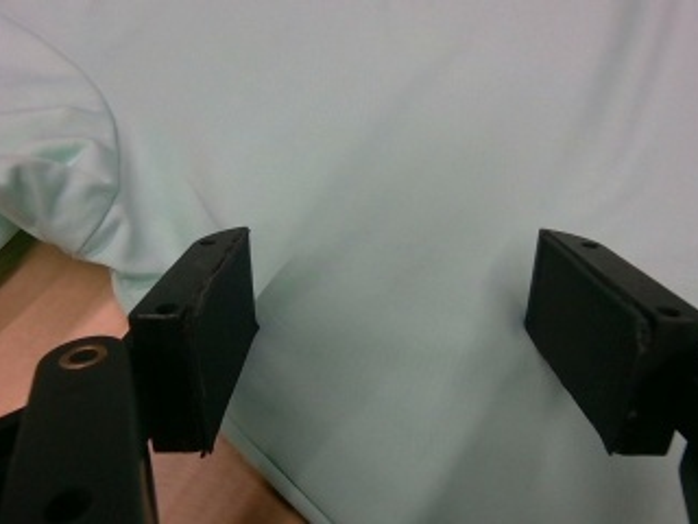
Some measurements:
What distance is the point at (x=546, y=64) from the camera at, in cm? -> 17.1 centimeters
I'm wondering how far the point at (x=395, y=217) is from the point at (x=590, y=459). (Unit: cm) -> 8.8 centimeters
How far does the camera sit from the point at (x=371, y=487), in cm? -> 12.6 centimeters
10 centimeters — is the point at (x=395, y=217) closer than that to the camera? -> no
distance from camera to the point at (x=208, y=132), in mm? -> 167 millimeters
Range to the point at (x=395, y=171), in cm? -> 15.7 centimeters
